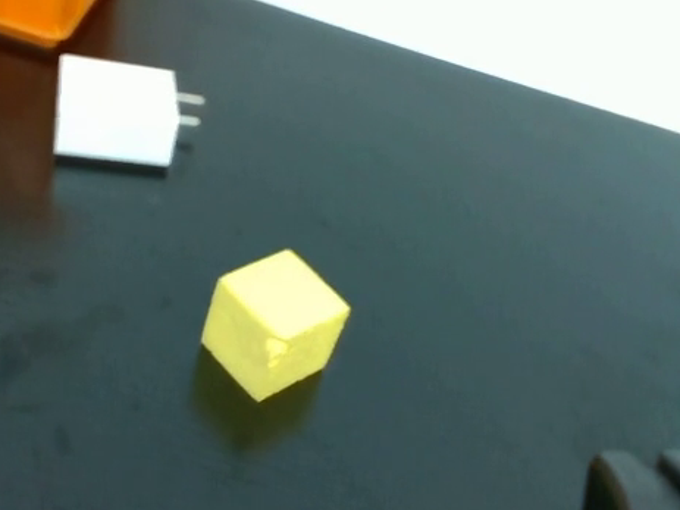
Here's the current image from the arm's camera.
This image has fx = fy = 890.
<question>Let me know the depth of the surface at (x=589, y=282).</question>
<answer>47.8 cm.</answer>
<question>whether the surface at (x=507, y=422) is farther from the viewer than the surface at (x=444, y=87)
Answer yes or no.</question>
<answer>No.</answer>
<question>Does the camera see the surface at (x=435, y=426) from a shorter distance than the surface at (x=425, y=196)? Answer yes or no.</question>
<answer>Yes.</answer>
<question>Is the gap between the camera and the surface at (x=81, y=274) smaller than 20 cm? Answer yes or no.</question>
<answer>No.</answer>
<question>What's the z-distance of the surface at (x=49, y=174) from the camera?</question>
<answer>40.4 cm.</answer>
